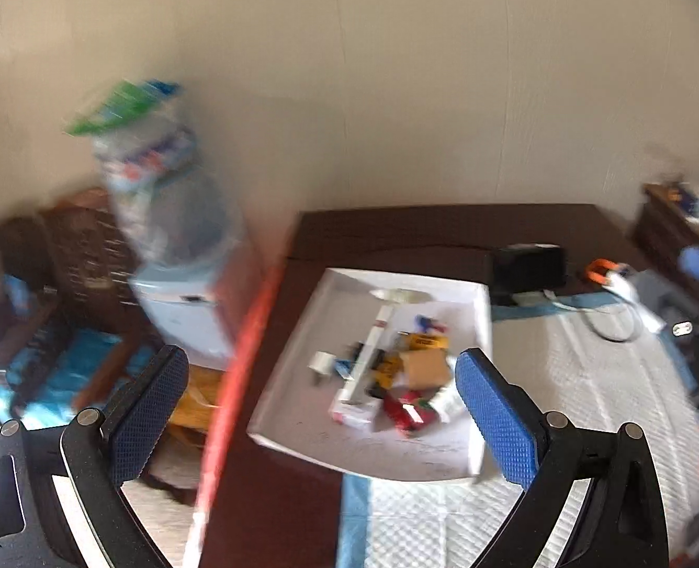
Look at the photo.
[request] Estimate the real-world distance between pixel (295, 255) and the red flat packet at pixel (404, 413). (in m) Answer in a sentence.
[reply] Taking depth into account, pixel (295, 255) and the red flat packet at pixel (404, 413) are 0.40 m apart.
[request] distance camera the long white tube-like box at pixel (368, 361)
(in m) Answer in a sentence.
[reply] The camera sees the long white tube-like box at pixel (368, 361) at a depth of 0.40 m.
[request] Let me know whether the red flat packet at pixel (404, 413) is farther from the camera than 0.7 m. (Y/N)
[reply] N.
[request] Farther one, the dark brown wooden table at pixel (378, 230) or pixel (133, 307)? Answer in a sentence.
[reply] Comparing pixel (133, 307) and the dark brown wooden table at pixel (378, 230), the more distant object is pixel (133, 307).
[request] Is pixel (426, 154) nearer to the camera than the shallow white cardboard tray at pixel (430, 461), or the other way round? Answer in a sentence.
[reply] Comparing the shallow white cardboard tray at pixel (430, 461) and pixel (426, 154), the smaller distance from the camera belongs to the shallow white cardboard tray at pixel (430, 461).
[request] Between pixel (295, 255) and pixel (372, 386), which is at greater depth? Answer in a sentence.
[reply] Between pixel (372, 386) and pixel (295, 255), the one that lies farther from the camera is pixel (295, 255).
